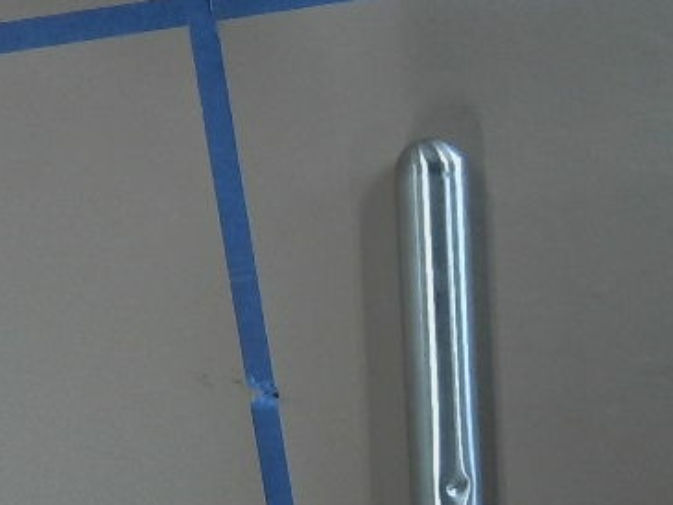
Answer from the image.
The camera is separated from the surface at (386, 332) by 12.3 in.
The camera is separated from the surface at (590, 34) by 12.3 in.
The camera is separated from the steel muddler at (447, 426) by 11.8 in.
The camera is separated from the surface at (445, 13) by 12.0 in.
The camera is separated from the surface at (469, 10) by 12.0 in.
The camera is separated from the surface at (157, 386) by 11.8 in.
